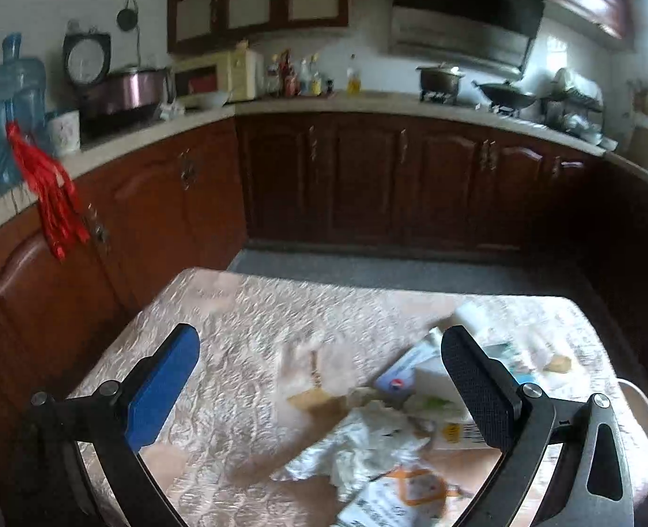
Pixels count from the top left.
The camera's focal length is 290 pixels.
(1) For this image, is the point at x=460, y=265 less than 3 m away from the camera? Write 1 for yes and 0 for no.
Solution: 1
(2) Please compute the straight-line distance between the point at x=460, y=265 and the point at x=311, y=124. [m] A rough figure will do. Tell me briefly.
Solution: Just about 1.1 m.
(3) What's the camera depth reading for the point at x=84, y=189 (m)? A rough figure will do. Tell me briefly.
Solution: Maybe 0.5 m.
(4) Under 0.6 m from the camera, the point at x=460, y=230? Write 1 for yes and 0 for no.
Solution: 0
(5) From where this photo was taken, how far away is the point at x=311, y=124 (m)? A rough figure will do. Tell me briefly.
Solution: Estimated at 1.2 m.
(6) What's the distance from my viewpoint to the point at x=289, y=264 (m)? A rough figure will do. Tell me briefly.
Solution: Estimated at 1.5 m.
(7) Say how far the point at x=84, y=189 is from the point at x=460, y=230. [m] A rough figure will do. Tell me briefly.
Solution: It comes to 1.5 m.
